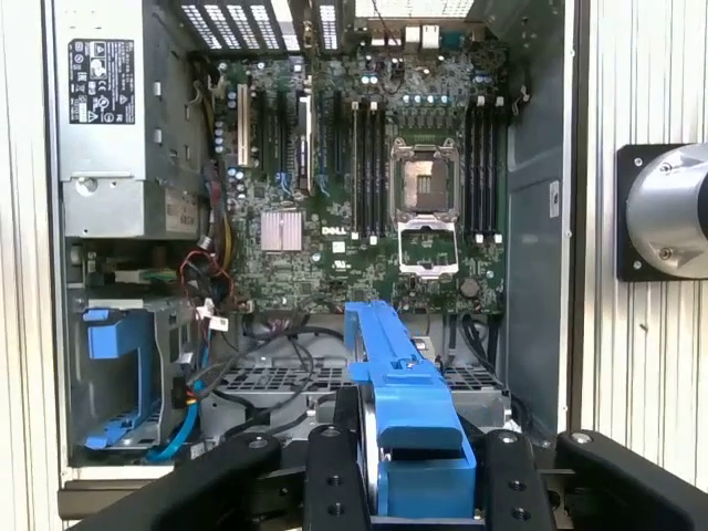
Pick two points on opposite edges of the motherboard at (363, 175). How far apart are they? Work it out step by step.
Physical size: about 30.9 cm
Opposite edges: (225, 175), (504, 177)
Size in pixels = sqrt((504 - 225)^2 + (177 - 175)^2) = 279 px
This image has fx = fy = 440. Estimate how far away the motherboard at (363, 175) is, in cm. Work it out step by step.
Distance from the camera = focal length * physical size / size in pixels = 440 * 30.9 / 279 = 48.7 cm
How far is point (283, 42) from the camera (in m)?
0.457
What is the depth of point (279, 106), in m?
0.480
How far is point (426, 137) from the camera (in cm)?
48.4
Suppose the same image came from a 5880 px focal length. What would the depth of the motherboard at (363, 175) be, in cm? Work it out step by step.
Distance from the camera = focal length * physical size / size in pixels = 5880 * 30.9 / 279 = 651.2 cm
